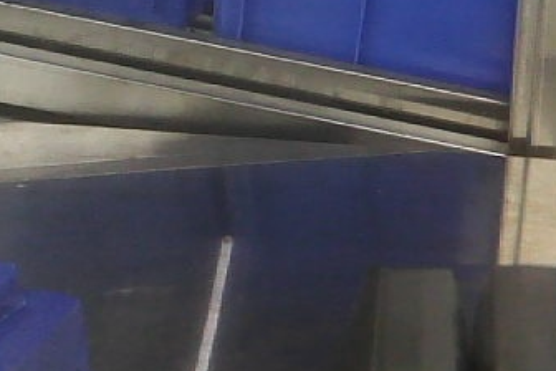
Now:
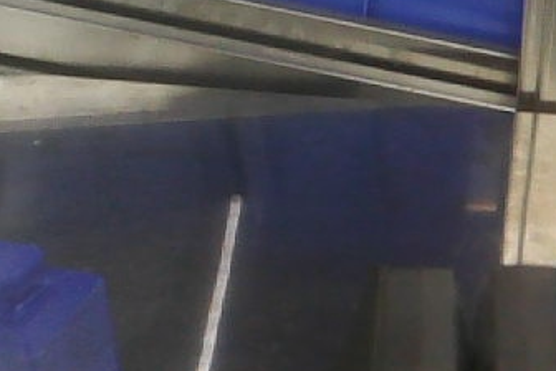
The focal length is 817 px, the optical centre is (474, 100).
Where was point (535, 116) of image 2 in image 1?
[526, 160]
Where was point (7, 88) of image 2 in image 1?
out of view
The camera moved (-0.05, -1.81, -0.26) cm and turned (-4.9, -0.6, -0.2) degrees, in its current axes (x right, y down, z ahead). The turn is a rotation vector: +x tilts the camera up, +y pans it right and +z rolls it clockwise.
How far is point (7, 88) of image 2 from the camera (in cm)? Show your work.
Same point in image 1: out of view, so can't triangulate
Depth ~ 60.5 cm
